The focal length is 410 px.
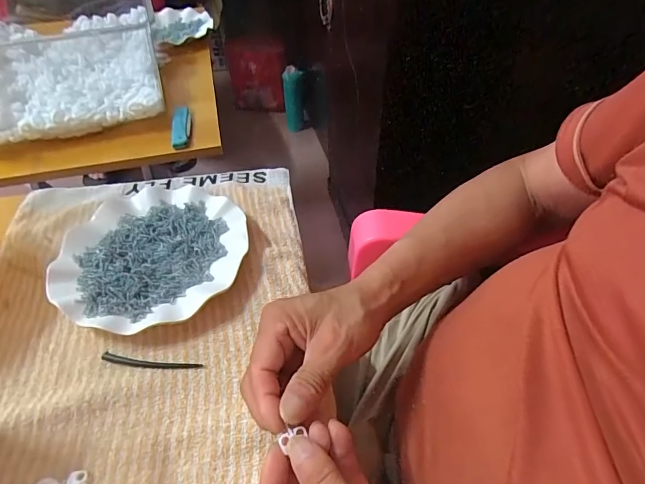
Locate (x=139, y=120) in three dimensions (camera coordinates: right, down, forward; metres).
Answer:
(-0.267, -0.177, 0.596)

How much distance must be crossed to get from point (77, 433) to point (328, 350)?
0.206m

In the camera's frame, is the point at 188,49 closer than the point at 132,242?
No

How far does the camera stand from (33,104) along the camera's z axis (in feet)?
1.894

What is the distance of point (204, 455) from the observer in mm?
300

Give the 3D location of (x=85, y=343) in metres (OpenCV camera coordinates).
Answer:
(-0.209, 0.089, 0.361)

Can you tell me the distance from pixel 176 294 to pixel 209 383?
95 millimetres

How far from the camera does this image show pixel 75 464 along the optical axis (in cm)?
29.8

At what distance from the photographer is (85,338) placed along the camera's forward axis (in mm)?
363

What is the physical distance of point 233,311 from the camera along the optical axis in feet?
1.257

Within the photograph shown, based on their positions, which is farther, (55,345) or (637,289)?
(55,345)

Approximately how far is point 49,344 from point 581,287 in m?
0.418

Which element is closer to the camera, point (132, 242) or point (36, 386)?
point (36, 386)

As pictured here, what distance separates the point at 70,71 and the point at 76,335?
18.34 inches

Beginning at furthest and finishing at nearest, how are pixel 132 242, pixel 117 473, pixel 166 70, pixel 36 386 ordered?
pixel 166 70, pixel 132 242, pixel 36 386, pixel 117 473

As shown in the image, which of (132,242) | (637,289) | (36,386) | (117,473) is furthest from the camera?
(132,242)

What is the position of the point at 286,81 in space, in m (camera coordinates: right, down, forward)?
(-0.121, -0.543, 1.388)

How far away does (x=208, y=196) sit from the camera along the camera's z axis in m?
0.464

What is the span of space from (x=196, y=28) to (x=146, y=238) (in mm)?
635

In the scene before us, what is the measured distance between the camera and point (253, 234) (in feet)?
1.438

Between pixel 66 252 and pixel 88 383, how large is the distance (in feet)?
0.472

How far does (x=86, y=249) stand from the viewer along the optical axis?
16.56 inches

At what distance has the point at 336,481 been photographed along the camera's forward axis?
22.5 centimetres
